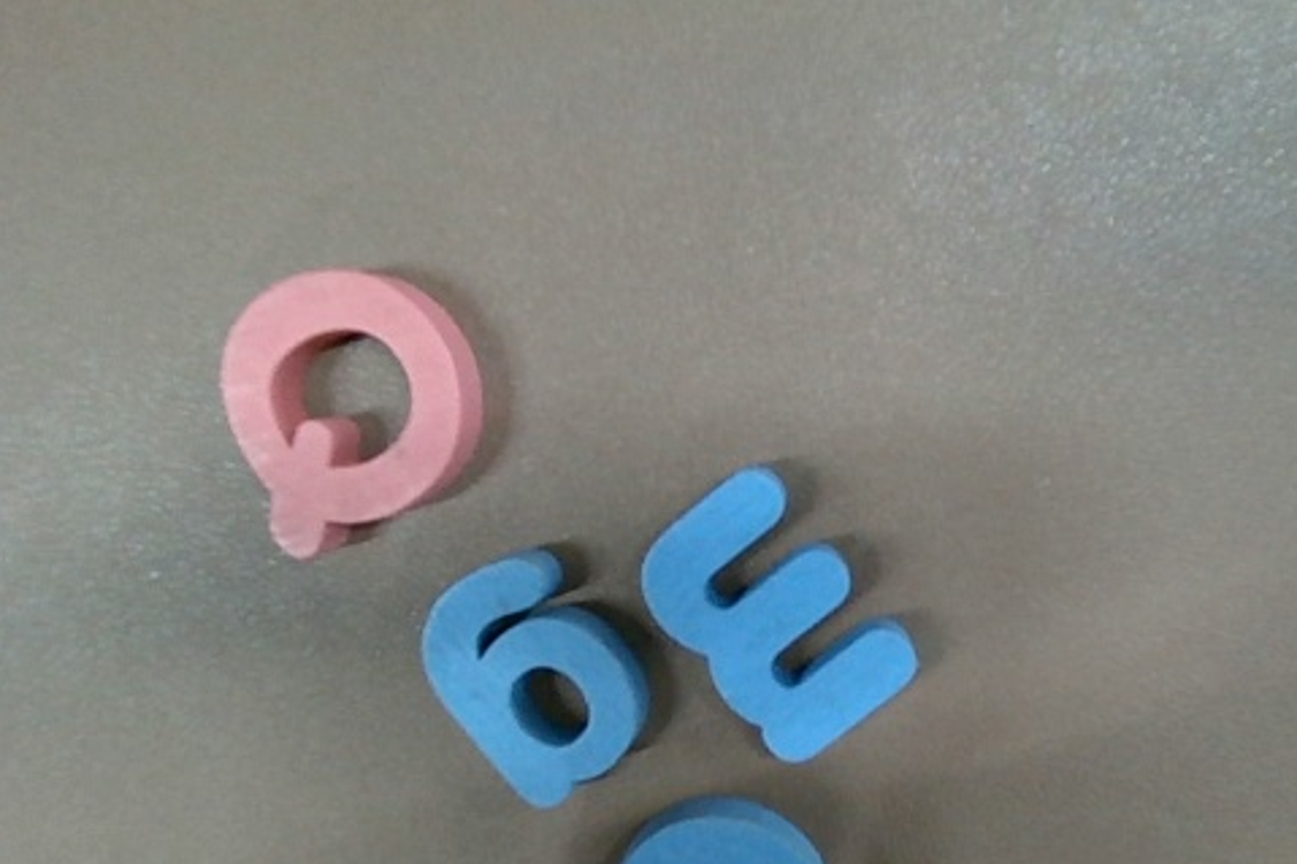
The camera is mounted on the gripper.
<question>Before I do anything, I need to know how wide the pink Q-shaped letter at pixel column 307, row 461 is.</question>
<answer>3.3 centimeters.</answer>
